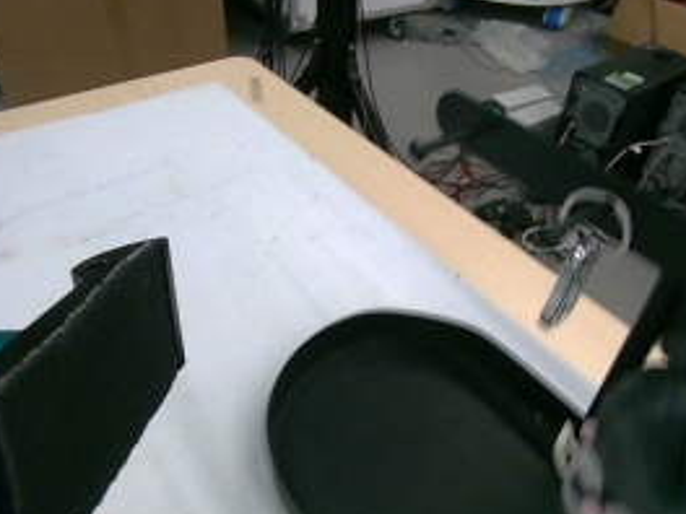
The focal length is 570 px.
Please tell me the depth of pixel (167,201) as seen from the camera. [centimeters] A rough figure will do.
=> Somewhere near 49 cm.
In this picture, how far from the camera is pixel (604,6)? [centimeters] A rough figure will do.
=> About 280 cm from the camera.
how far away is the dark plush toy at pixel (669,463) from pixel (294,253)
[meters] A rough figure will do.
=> Looks like 0.31 m.
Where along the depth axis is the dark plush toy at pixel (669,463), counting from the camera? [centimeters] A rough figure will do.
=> Roughly 19 cm from the viewpoint.
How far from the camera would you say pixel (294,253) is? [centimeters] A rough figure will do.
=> It's about 45 cm away.
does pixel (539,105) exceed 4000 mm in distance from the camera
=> no
